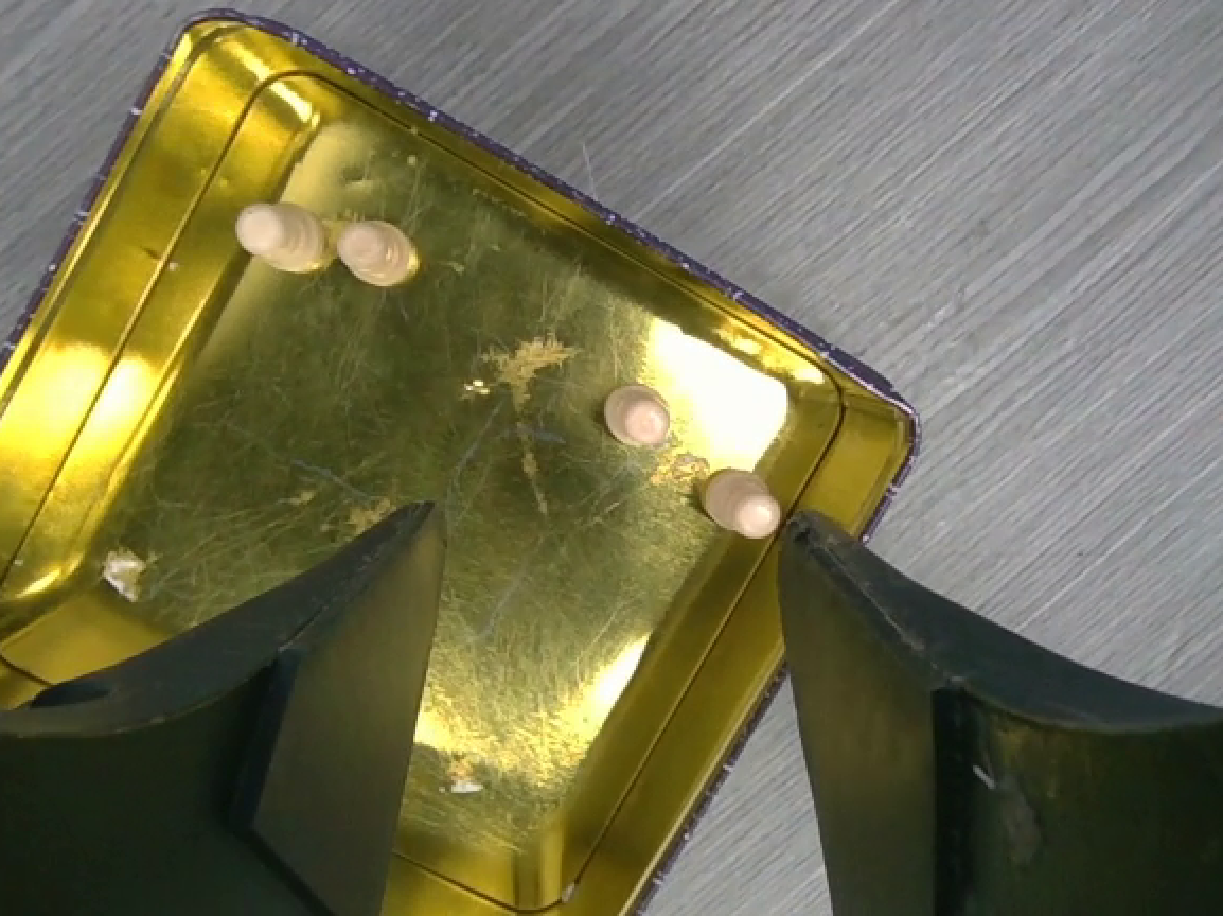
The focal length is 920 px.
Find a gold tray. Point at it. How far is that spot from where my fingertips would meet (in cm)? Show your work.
Where the fingertips would meet: at (604, 530), depth: about 14.9 cm
Gold tray: at (232, 401), depth: about 23.0 cm
Forward = object depth - fingertip depth = 23.0 - 14.9 = 8.1 cm
Right of the fingertips: about -9.5 cm
Down from the fingertips: about -2.2 cm
Total distance = sqrt(forward^2 + right^2 + down^2) = sqrt(8.1^2 + (-9.5)^2 + (-2.2)^2) = 12.7 cm
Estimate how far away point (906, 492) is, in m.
0.249
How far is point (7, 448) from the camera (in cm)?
19.3
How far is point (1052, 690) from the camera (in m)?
0.074
